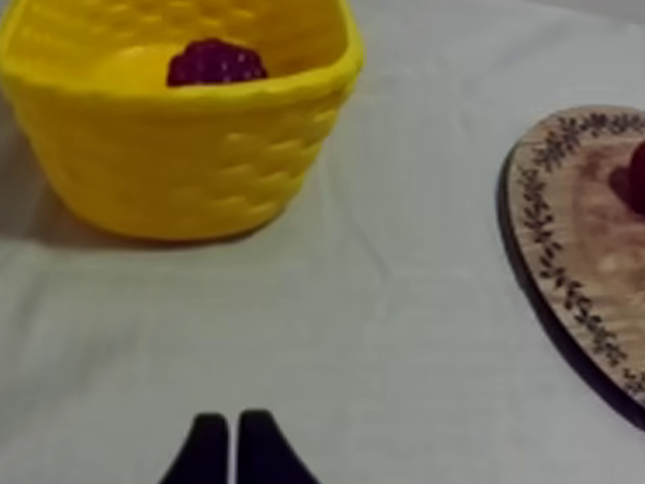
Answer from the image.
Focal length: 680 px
closer to viewer the spot at (447, 140) vs the spot at (459, 364)	the spot at (459, 364)
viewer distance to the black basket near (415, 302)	not in frame
the yellow basket near (155, 169) camera depth	12.5 inches
